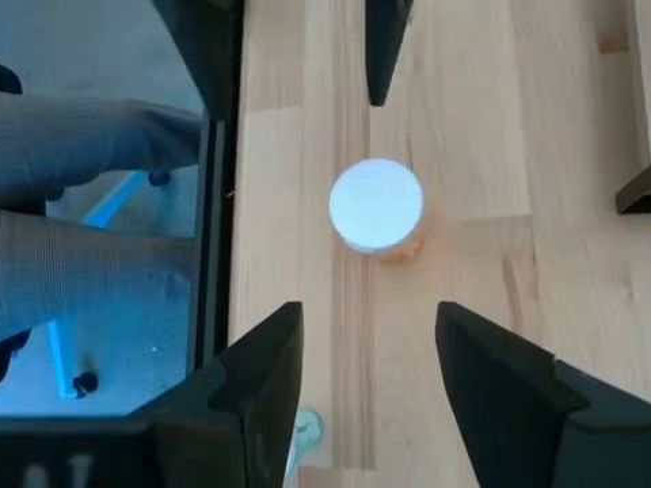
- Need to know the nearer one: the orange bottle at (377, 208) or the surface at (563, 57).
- The orange bottle at (377, 208)
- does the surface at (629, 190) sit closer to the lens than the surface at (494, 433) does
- No
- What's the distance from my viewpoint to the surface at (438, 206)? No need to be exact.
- 11 inches
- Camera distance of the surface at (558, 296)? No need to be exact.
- 9 inches
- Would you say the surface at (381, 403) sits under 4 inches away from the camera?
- No
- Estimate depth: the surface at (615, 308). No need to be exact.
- 9 inches
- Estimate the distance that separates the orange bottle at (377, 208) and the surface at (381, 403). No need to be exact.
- 5 inches
